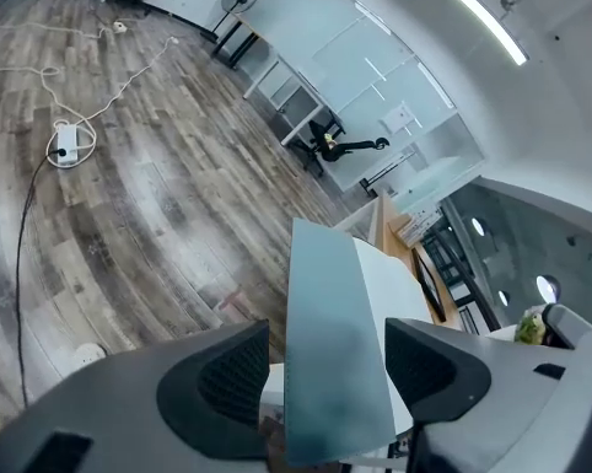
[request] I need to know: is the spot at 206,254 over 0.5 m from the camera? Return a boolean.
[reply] True
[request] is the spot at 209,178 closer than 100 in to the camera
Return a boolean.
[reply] True
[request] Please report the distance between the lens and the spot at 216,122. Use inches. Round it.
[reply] 60 in
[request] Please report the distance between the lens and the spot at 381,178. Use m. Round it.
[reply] 4.23 m
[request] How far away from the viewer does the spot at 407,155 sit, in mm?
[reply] 3658 mm
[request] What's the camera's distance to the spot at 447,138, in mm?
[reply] 2529 mm
